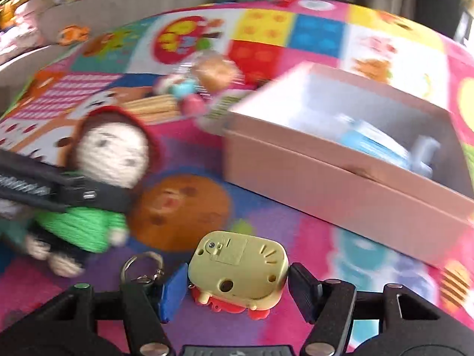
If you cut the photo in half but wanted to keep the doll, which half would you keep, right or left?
left

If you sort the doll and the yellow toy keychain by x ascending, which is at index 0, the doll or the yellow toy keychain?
the doll

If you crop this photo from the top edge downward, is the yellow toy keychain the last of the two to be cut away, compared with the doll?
yes

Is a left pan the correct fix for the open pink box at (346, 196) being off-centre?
no

